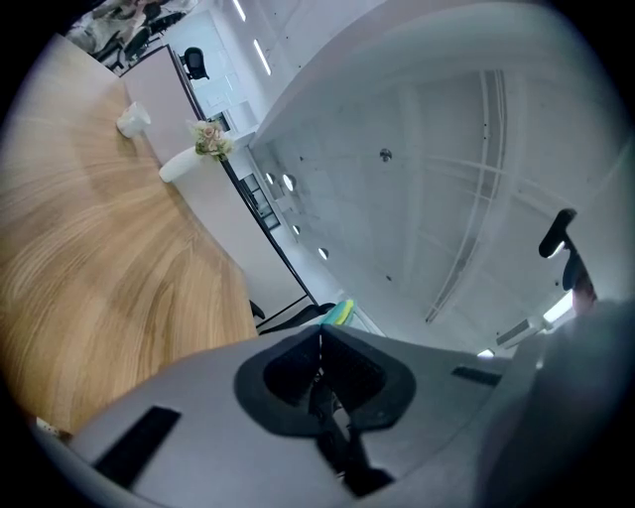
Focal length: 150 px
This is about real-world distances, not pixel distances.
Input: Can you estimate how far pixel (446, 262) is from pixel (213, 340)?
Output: Approx. 3.59 m
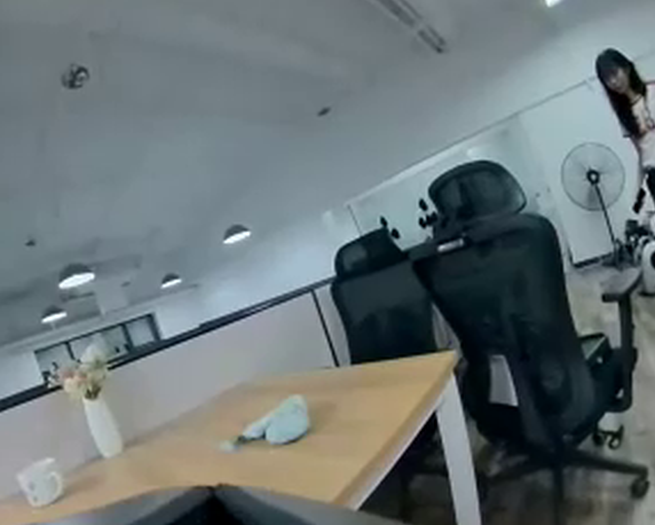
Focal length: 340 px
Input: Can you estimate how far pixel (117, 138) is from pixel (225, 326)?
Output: Approx. 3.30 m
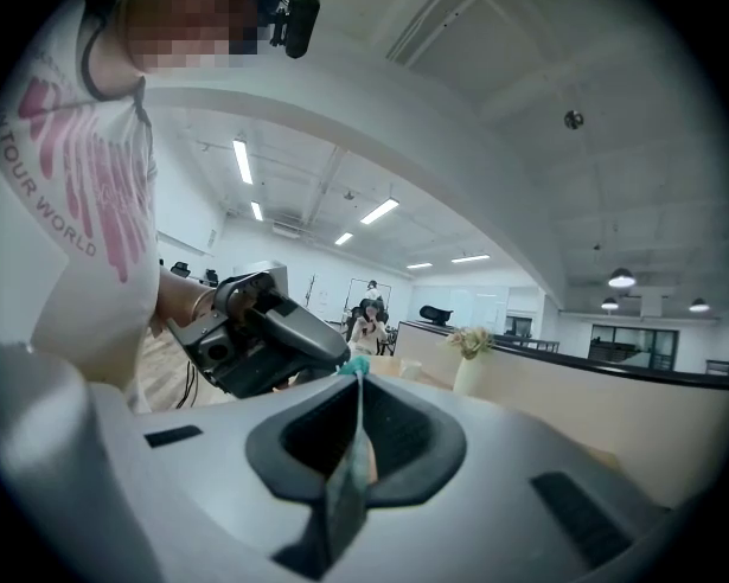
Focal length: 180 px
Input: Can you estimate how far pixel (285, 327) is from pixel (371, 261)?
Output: Approx. 6.02 m
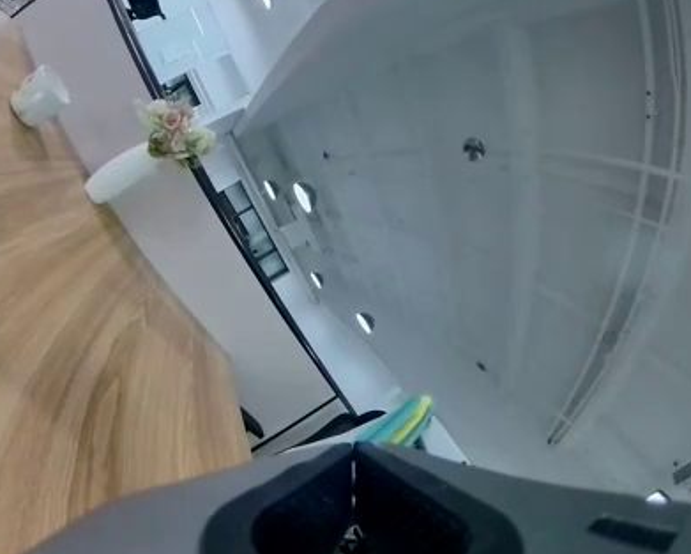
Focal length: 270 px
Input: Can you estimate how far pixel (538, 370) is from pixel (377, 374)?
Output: Approx. 3.35 m
